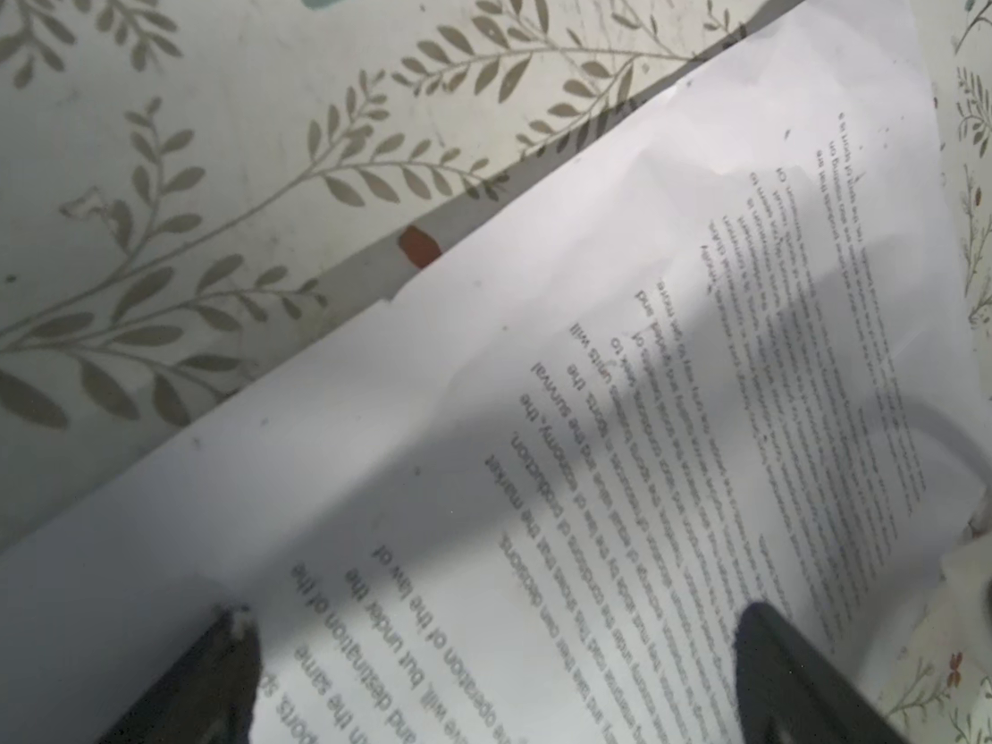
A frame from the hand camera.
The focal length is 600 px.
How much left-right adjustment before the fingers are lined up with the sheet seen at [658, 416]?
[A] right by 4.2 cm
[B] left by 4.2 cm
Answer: A
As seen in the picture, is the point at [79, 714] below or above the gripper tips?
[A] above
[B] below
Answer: B
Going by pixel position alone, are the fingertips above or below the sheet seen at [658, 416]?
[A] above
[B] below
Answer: B
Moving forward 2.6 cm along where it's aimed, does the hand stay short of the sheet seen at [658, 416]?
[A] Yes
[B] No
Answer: A
